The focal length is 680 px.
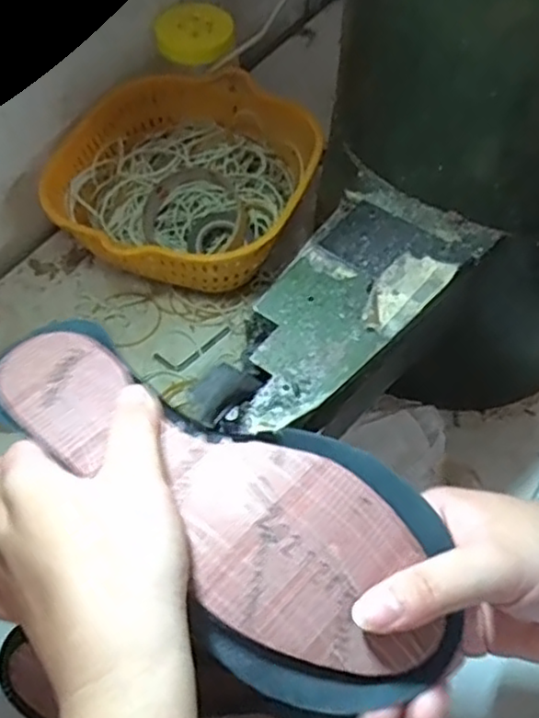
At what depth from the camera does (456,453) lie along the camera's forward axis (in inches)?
19.48

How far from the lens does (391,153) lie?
376 mm

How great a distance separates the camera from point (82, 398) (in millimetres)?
314

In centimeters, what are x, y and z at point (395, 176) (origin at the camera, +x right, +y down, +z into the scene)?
(7.1, -10.3, 38.3)

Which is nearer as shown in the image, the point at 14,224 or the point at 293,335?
the point at 293,335

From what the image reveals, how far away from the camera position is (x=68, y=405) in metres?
0.31

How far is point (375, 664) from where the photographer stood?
0.877 ft

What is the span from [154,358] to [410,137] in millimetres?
275

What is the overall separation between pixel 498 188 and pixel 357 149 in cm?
9.1

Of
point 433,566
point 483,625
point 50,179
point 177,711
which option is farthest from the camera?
point 50,179

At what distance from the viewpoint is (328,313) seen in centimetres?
34.0

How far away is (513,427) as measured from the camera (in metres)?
0.51

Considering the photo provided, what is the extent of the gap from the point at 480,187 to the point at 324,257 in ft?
0.29

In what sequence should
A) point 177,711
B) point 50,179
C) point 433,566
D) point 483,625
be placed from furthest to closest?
point 50,179
point 483,625
point 433,566
point 177,711

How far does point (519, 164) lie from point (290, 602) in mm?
237

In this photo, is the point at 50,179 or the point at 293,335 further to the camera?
the point at 50,179

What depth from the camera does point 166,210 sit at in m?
0.56

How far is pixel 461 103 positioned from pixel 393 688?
263 millimetres

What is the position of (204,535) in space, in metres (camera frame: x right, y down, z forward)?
(-0.026, 0.070, 0.269)

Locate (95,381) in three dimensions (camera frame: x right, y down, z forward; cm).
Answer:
(-8.1, 1.1, 31.9)

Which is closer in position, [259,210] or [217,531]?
[217,531]

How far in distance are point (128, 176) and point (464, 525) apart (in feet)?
1.32

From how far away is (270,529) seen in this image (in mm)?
271
